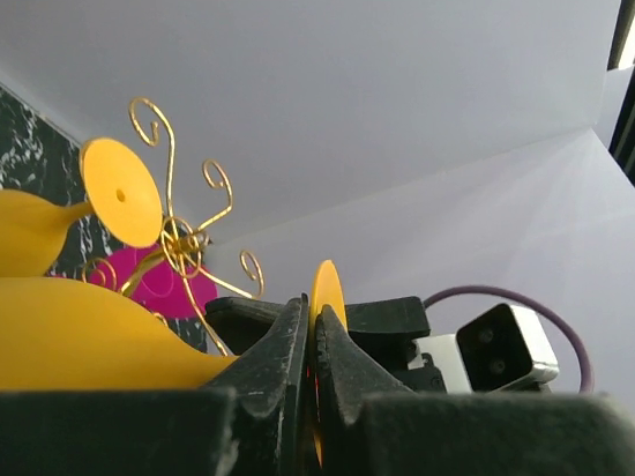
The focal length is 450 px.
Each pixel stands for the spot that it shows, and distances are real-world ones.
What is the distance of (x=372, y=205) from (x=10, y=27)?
2.492 ft

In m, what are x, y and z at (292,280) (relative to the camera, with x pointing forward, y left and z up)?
(1.074, 0.059, -0.100)

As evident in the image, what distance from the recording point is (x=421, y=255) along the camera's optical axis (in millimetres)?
981

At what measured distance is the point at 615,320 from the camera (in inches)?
30.72

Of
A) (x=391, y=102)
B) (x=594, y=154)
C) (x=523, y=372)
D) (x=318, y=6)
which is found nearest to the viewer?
(x=523, y=372)

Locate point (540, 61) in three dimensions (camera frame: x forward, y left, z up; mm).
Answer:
(857, -421, 332)

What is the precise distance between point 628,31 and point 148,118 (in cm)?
314.6

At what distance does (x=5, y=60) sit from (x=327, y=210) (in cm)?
70.4

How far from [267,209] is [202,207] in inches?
6.11

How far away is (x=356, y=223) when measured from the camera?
1.090 m

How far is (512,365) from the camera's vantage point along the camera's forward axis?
0.764 feet

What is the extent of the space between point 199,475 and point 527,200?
1.038 m

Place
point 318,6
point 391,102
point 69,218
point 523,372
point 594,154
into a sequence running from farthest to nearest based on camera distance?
point 594,154
point 391,102
point 318,6
point 69,218
point 523,372

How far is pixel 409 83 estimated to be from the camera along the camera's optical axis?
85.8cm

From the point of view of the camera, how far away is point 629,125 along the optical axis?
3098 millimetres

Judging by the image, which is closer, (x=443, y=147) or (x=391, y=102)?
(x=391, y=102)

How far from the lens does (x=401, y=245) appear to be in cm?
101.4

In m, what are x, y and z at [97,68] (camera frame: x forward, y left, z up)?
(0.729, 0.353, 0.271)

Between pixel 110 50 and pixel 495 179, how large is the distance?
2.621ft

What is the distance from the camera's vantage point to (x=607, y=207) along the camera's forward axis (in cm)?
88.9

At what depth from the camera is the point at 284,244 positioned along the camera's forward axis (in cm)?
113.5

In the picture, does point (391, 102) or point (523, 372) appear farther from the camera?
point (391, 102)

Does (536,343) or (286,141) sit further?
(286,141)
